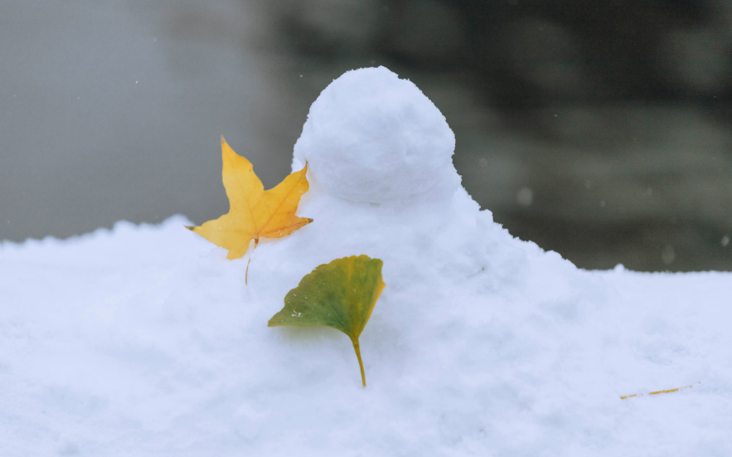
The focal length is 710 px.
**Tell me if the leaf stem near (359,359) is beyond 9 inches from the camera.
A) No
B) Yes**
B)

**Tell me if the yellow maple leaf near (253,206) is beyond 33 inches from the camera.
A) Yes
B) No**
B)

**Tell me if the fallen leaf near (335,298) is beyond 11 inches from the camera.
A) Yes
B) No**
A)

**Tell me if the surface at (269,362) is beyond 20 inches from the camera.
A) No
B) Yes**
A)

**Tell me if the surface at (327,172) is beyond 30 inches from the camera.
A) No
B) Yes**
A)

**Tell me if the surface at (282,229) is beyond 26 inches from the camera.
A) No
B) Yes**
A)

